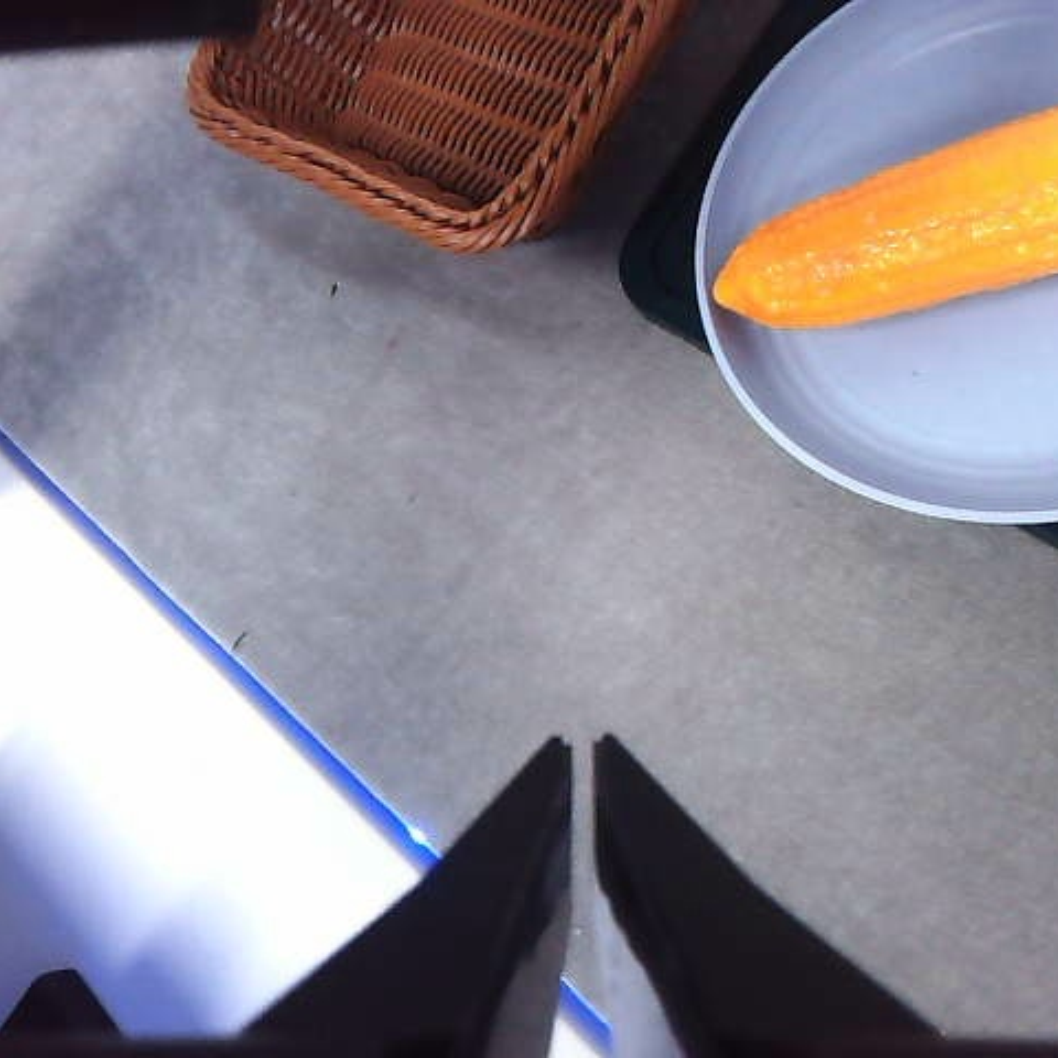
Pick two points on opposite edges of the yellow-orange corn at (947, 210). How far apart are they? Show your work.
True span ≈ 4.3 cm
Edge pixels: (933, 153), (968, 292)
Apparent span = √((968 - 933)² + (292 - 153)²) = 143 px
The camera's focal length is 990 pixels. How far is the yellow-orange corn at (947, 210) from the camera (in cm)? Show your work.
Distance = focal length × true span / apparent span = 990 × 4.3 / 143 = 29.8 cm
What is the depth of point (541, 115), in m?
0.41
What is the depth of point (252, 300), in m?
0.46
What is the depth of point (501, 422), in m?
0.39
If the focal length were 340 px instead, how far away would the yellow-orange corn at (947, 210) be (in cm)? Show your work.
Distance = focal length × true span / apparent span = 340 × 4.3 / 143 = 10.2 cm
